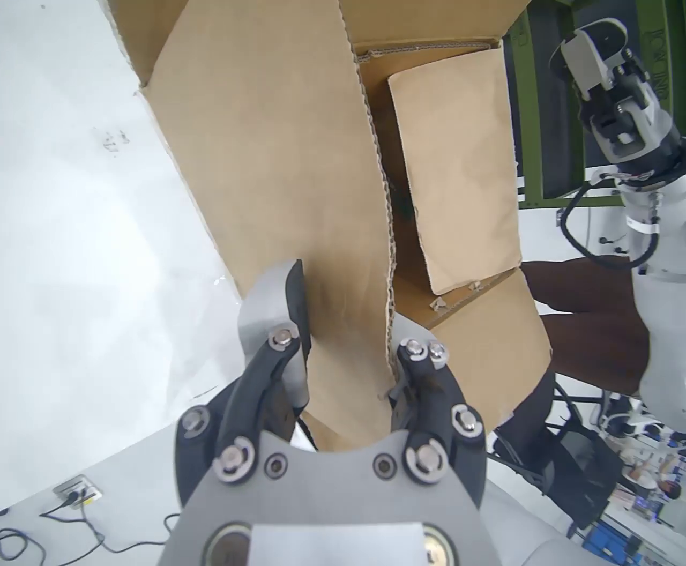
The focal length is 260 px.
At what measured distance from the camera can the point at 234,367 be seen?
1.106 feet

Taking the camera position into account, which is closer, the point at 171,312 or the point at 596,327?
the point at 171,312

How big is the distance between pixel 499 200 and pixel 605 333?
0.690 metres

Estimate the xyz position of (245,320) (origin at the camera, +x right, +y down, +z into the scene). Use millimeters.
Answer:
(-32, 13, 94)

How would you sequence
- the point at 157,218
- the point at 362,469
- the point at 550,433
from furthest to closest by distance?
1. the point at 550,433
2. the point at 157,218
3. the point at 362,469

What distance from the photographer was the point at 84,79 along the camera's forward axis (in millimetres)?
215

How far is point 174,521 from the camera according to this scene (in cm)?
87.4

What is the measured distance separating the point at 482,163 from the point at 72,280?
0.435 metres

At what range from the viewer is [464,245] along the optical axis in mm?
283

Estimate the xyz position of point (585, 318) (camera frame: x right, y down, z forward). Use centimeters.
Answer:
(73.5, 9.5, 70.4)

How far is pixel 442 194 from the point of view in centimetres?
25.8

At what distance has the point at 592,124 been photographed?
0.205 metres

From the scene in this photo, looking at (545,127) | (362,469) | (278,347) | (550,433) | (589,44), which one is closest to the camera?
(362,469)

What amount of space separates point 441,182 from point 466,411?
9.48 inches

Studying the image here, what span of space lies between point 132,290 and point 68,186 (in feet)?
0.382

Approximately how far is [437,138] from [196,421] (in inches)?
11.07

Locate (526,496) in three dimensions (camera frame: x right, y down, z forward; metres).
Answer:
(1.698, 1.858, 2.077)

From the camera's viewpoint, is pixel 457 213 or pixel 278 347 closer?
pixel 278 347

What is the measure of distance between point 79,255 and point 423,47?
1.223 feet

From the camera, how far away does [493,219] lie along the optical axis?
0.280 metres

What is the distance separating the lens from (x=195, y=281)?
298mm

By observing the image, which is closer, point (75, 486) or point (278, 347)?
point (278, 347)

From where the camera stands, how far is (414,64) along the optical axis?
0.714 feet
